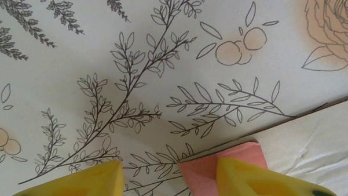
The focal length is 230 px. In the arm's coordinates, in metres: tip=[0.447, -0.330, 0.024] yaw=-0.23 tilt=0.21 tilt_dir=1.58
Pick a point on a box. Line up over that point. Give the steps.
Box: at (307, 139)
Spot straight below the gripper: (169, 162)
Gap right in the image ≈ 0.057 m
Gap up in the image ≈ 0.012 m
Image right, in the arm's axes = (cos(yaw), sin(yaw)) = (cos(-0.23), sin(-0.23)) = (0.974, -0.228)
Image up, in the arm's axes = (-sin(yaw), cos(yaw)) = (0.228, 0.974)
Move = gap right * image right + gap up * image up = 0.057 * (0.974, -0.228) + 0.012 * (0.228, 0.974) = (0.058, -0.001) m
New position = tip + move = (0.447, -0.330) + (0.058, -0.001) = (0.505, -0.331) m
Distance to move = sqrt(0.058^2 + (-0.001)^2) = 0.058 m
Lined up to begin with (within 0.02 m)? 0.058 >= 0.02, so no
